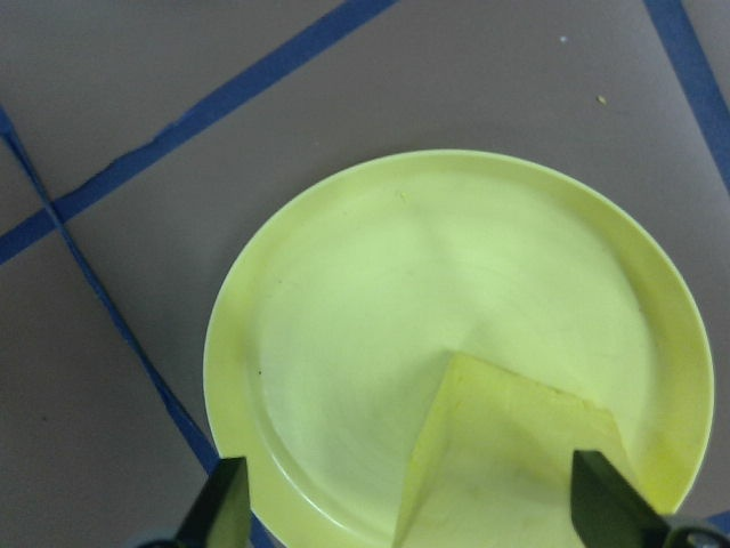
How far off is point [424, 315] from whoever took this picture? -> 20.7 centimeters
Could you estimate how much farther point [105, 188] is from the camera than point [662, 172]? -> 3.5 centimeters
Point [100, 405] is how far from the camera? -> 24.8 centimeters
